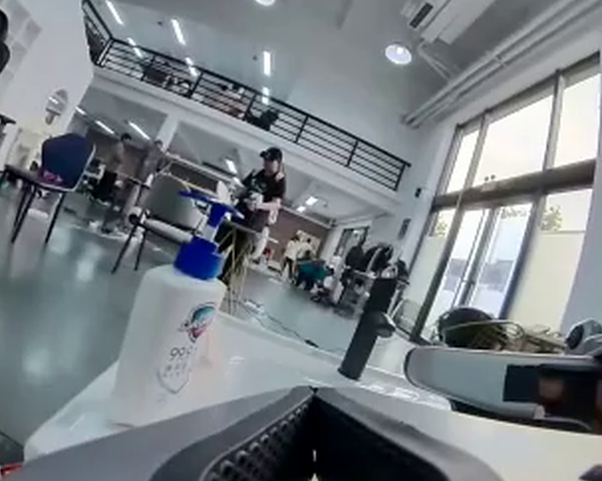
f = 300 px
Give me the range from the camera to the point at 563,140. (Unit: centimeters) 289.4 cm
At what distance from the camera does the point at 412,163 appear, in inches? 253.8 in
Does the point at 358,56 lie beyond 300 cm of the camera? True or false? True
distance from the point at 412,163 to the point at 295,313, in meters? 4.816 m
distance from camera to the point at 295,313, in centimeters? 325.6 cm
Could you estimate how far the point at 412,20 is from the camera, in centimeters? 383.4 cm
